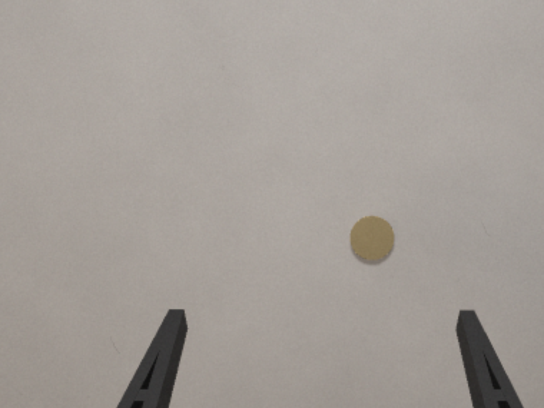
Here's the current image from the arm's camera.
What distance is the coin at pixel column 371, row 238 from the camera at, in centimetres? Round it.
Approx. 24 cm.
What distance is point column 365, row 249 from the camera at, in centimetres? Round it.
Approx. 24 cm.
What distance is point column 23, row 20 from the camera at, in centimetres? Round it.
Approx. 26 cm.
